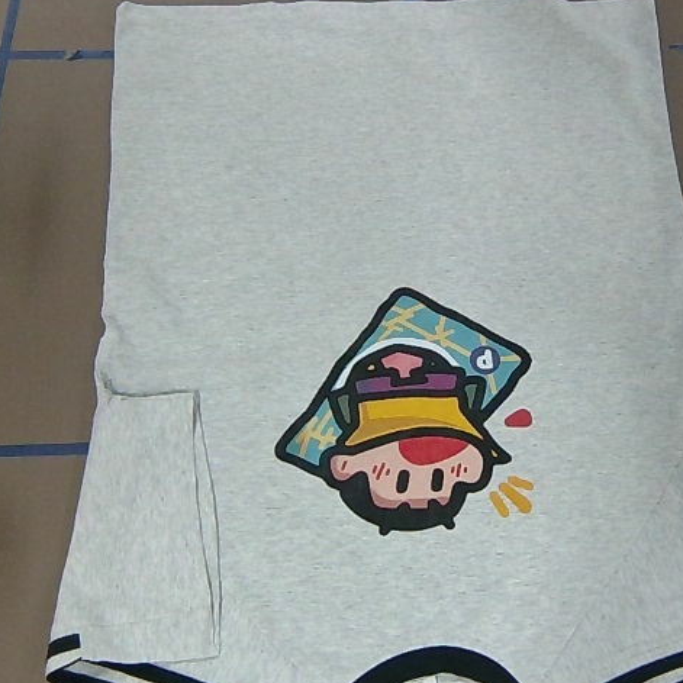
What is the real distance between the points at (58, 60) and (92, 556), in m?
0.489
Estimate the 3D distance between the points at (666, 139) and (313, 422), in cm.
42.8
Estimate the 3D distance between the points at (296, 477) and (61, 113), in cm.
43.4
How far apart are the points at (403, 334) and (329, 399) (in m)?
0.085
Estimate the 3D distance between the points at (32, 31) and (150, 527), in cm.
52.0
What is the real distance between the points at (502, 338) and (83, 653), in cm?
40.5
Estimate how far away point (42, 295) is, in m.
0.877
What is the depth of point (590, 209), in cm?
92.7
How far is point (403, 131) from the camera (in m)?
0.960
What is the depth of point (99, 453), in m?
0.807
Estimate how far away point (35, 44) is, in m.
0.979
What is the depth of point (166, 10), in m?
1.008
